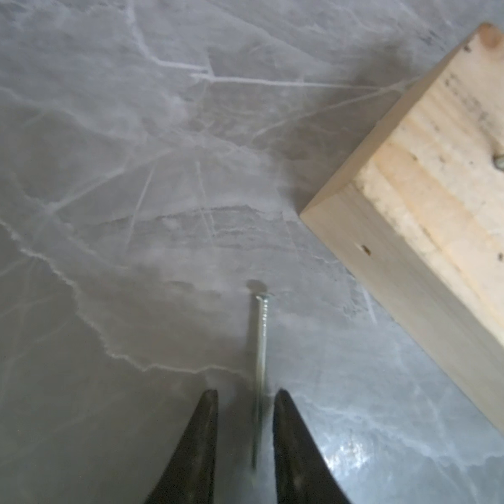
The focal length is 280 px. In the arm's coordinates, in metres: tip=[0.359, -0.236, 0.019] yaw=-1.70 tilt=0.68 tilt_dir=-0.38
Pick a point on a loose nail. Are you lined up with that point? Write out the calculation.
Loose nail: pixel (260, 345)
Where the gripper would land if lowered straight down: (240, 402)
Error right in the picture ≈ 0.008 m
Error up in the picture ≈ 0.018 m
Picture right, in the arm's axes = (cos(yaw), sin(yaw)) = (cos(-1.70), sin(-1.70)) = (-0.129, -0.992)
Picture up, in the arm's axes = (-sin(yaw), cos(yaw)) = (0.992, -0.129)
Move = error right * picture right + error up * picture up = 0.008 * (-0.129, -0.992) + 0.018 * (0.992, -0.129) = (0.017, -0.010) m
Target = tip + move = (0.359, -0.236) + (0.017, -0.010) = (0.376, -0.246) m
Distance to move = sqrt(0.017^2 + (-0.010)^2) = 0.01972 m
Lined up (within 0.02 m)? 0.01972 < 0.02, so yes
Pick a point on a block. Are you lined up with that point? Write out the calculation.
Block: pixel (497, 243)
Where the gripper would land if lowered straight down: (240, 402)
Error right in the picture ≈ 0.069 m
Error up in the picture ≈ 0.048 m
Picture right, in the arm's axes = (cos(yaw), sin(yaw)) = (cos(-1.70), sin(-1.70)) = (-0.129, -0.992)
Picture up, in the arm's axes = (-sin(yaw), cos(yaw)) = (0.992, -0.129)
Move = error right * picture right + error up * picture up = 0.069 * (-0.129, -0.992) + 0.048 * (0.992, -0.129) = (0.039, -0.075) m
Target = tip + move = (0.359, -0.236) + (0.039, -0.075) = (0.398, -0.311) m
Distance to move = sqrt(0.039^2 + (-0.075)^2) = 0.085 m
Lined up (within 0.02 m)? 0.085 >= 0.02, so no
